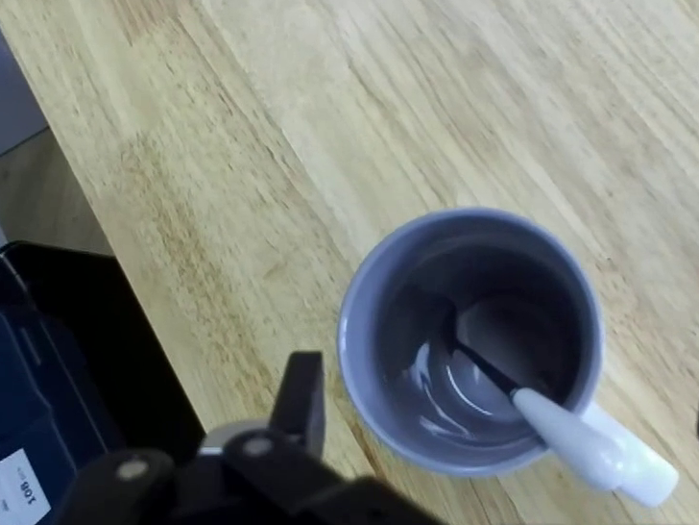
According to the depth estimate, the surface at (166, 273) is 0.406 metres from the camera.
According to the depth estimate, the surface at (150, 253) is 0.412 metres from the camera.
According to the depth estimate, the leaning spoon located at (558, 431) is 0.198 metres from the camera.
